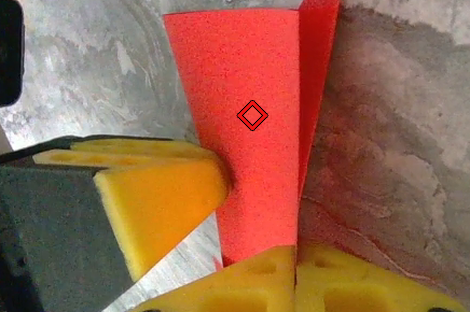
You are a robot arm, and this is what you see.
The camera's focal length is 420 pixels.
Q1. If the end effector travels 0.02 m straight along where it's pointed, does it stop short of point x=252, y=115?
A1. yes

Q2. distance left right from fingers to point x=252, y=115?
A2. 0.012 m to the left

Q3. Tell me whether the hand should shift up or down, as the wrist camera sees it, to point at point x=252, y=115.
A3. up

